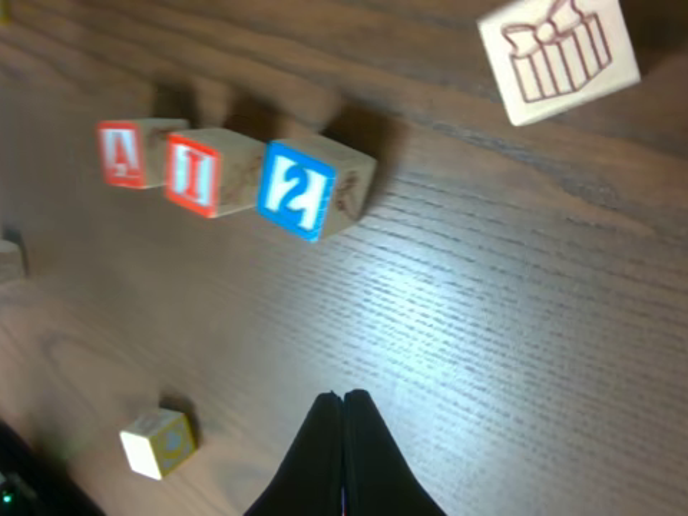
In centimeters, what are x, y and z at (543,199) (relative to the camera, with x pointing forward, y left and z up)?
(15.4, -6.6, 1.9)

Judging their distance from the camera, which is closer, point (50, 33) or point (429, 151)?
point (429, 151)

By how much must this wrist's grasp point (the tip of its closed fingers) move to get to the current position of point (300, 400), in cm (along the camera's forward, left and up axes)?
(14.7, 2.1, -4.0)

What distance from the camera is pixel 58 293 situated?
349mm

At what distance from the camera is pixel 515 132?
0.500 ft

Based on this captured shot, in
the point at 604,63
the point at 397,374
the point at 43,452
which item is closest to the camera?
the point at 604,63

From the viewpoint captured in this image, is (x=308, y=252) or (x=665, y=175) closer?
(x=665, y=175)

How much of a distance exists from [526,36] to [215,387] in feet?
0.79

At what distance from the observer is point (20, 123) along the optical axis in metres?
0.31

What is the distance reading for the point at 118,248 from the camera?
28.9cm

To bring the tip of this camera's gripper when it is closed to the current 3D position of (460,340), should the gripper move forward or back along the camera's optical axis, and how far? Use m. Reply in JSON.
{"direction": "forward", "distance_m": 0.089}

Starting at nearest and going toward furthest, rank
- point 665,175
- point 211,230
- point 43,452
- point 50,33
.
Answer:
point 665,175 → point 211,230 → point 50,33 → point 43,452

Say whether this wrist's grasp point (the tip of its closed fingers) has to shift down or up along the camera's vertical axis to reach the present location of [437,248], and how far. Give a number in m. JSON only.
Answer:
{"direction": "up", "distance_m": 0.038}

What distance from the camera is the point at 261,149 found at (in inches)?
7.95

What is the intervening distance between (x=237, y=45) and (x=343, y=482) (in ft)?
0.62

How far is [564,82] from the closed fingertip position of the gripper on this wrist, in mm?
99

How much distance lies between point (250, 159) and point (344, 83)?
5.1 centimetres

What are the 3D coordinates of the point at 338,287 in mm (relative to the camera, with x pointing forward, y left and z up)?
(208, 2, -13)

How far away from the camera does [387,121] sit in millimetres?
174

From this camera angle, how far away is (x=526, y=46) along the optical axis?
0.12m

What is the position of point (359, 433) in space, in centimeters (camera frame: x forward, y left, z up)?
(7.6, -0.2, -2.9)

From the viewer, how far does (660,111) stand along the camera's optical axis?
131mm

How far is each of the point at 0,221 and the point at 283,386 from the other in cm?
28.8

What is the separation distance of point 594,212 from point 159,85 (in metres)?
0.20

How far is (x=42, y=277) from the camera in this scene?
0.36 meters

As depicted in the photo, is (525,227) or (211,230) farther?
(211,230)
